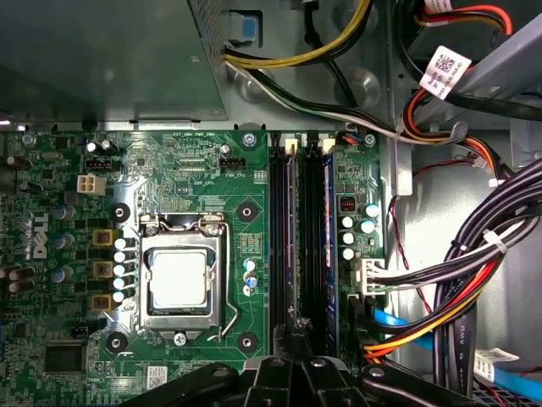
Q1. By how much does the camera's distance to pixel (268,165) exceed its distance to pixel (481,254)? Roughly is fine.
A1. 56 millimetres

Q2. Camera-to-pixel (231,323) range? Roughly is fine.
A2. 190 millimetres

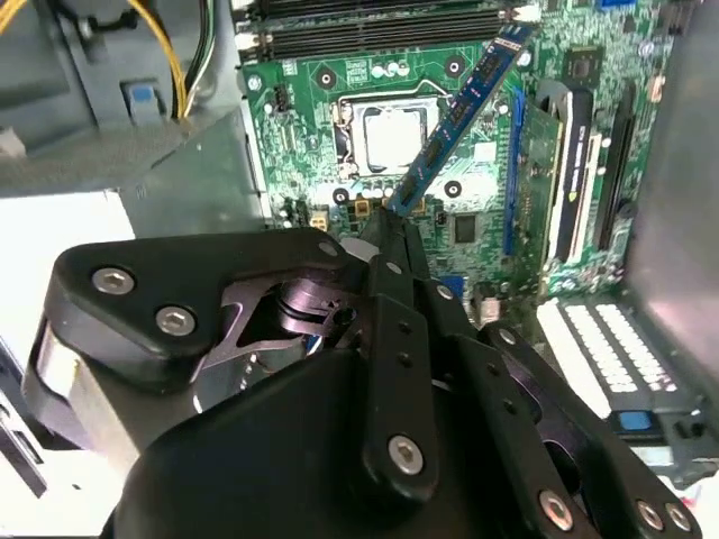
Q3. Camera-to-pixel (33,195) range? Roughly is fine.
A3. 158 millimetres

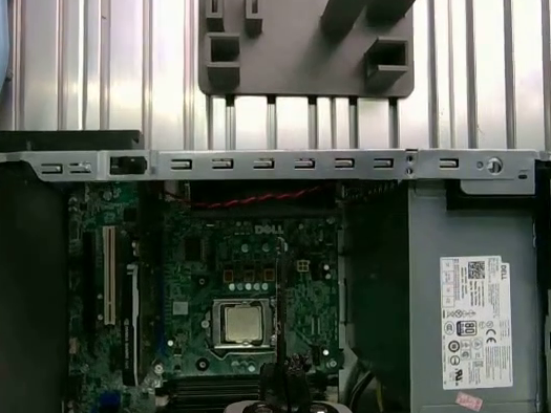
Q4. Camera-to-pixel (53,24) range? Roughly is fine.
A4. 386 millimetres

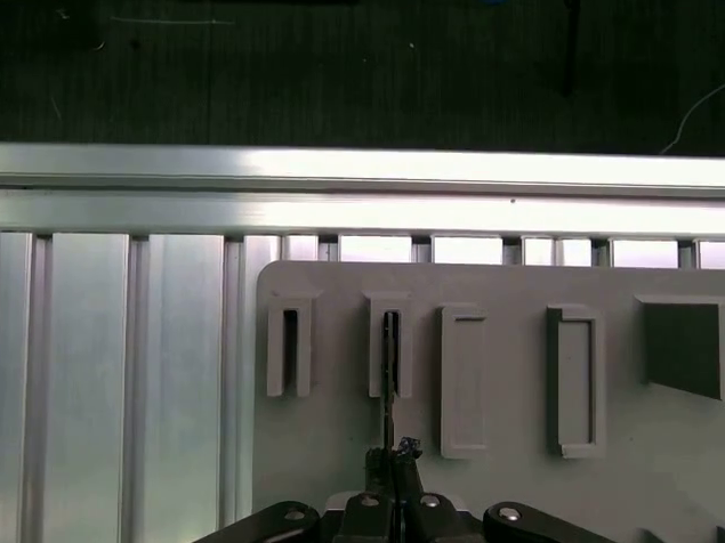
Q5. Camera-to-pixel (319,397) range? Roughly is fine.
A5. 183 millimetres

